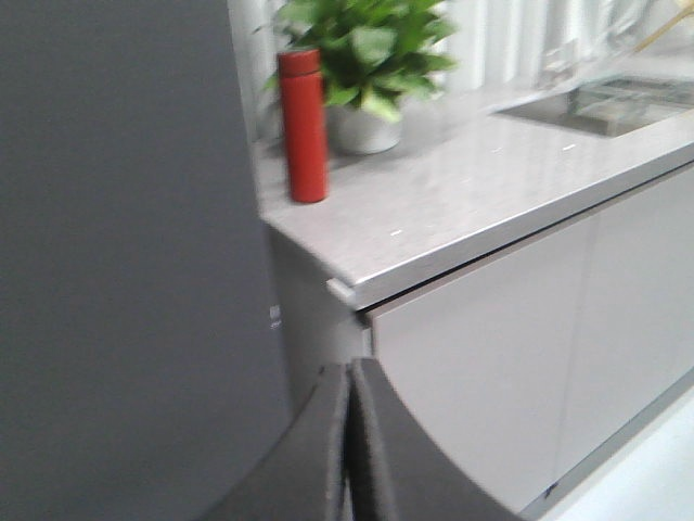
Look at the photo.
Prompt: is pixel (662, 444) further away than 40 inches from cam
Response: Yes

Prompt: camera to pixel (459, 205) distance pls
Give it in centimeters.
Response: 86.3 centimeters

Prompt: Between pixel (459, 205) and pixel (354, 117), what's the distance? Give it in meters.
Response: 0.333 meters

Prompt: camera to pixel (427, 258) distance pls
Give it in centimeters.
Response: 72.6 centimeters

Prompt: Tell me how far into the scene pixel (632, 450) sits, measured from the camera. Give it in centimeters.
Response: 158.3 centimeters

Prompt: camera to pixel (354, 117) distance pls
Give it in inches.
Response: 42.2 inches

